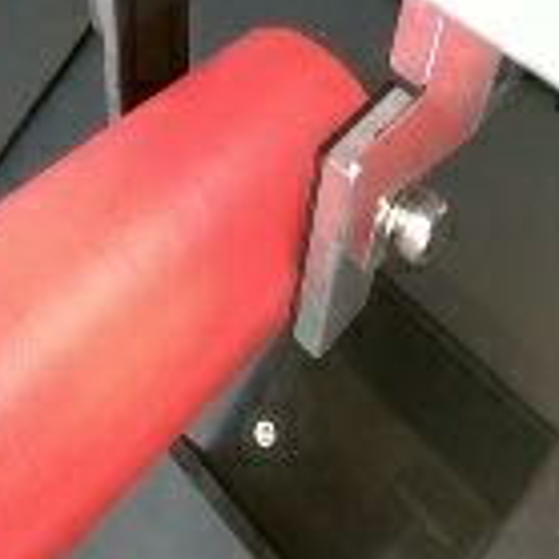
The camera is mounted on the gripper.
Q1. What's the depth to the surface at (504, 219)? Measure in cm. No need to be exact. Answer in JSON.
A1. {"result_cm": 32}

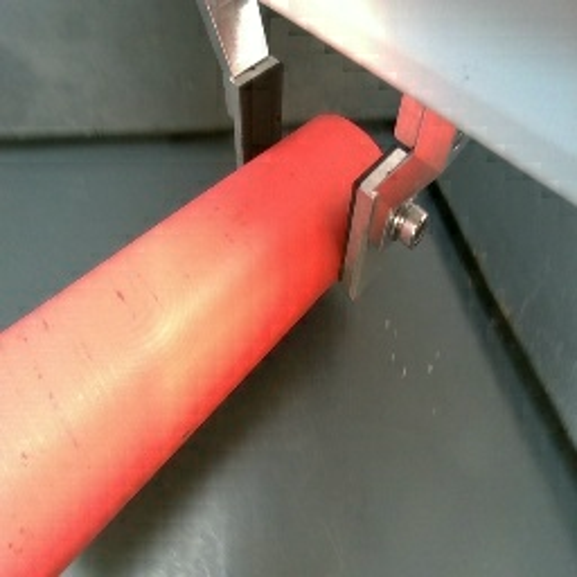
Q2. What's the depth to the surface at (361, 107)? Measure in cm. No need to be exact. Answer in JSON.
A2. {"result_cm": 23}

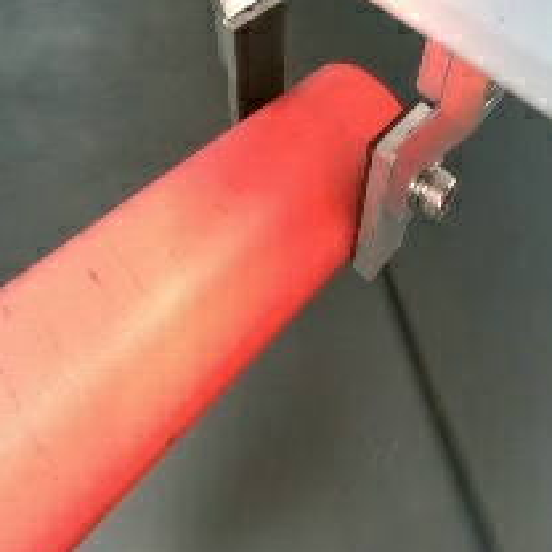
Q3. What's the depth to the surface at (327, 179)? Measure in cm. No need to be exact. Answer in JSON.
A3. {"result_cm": 13}

